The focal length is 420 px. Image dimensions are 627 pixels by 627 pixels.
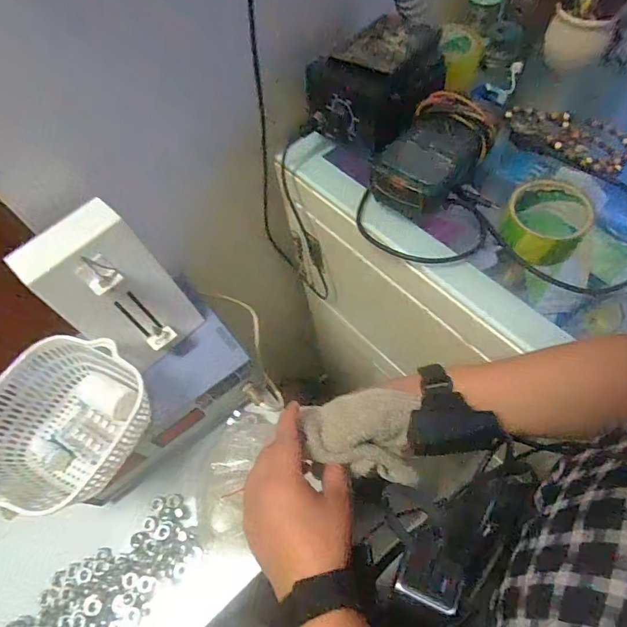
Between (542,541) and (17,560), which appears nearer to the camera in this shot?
(542,541)

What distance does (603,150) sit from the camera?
0.53 m

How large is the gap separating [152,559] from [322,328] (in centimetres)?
55.3

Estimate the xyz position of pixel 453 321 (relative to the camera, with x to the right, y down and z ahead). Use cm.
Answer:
(16.9, 1.3, 49.7)

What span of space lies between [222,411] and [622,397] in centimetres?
45.5

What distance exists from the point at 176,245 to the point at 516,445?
72.1 centimetres

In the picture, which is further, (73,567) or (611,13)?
(611,13)

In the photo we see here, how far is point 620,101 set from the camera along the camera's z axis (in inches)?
25.42

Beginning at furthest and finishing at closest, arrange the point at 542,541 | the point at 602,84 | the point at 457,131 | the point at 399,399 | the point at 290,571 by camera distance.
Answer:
the point at 602,84
the point at 457,131
the point at 399,399
the point at 290,571
the point at 542,541

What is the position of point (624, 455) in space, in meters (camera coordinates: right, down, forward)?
(0.184, 0.085, 0.231)

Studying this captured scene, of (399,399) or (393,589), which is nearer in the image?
(393,589)

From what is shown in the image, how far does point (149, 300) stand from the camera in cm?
50.8

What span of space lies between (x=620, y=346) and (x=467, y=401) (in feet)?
0.45

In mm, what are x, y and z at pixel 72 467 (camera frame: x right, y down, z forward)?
(-264, 174, 472)

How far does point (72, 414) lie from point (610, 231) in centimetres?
89.9

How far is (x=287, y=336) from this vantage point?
0.92m

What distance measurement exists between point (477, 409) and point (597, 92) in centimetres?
58.9

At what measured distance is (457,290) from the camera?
17.97 inches

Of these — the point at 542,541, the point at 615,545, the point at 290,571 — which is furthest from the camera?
the point at 290,571

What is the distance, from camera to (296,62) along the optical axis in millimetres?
543

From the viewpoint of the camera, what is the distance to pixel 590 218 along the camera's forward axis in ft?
1.45

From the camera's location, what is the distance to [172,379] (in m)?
0.52

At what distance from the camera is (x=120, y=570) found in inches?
18.83
